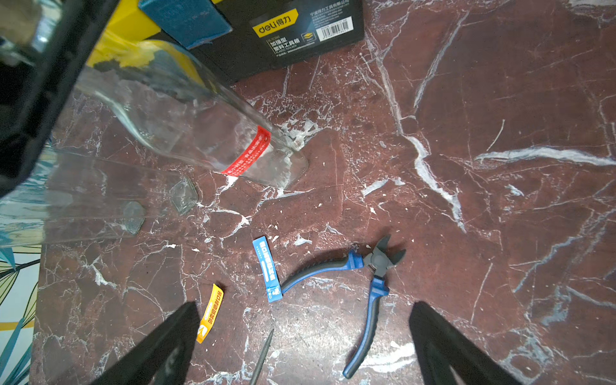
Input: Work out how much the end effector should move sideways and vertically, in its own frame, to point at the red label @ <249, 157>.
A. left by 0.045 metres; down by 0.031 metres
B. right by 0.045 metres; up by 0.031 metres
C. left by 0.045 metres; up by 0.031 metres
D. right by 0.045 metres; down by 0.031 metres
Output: C
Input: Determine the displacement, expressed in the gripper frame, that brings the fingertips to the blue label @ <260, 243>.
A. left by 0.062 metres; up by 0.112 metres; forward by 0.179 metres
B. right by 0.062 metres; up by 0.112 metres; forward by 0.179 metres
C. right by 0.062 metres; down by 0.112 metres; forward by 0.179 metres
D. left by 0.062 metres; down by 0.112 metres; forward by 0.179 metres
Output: D
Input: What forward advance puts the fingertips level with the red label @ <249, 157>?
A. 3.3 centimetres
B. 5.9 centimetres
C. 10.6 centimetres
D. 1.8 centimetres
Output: C
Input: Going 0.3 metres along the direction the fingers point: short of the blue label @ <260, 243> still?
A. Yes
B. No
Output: B
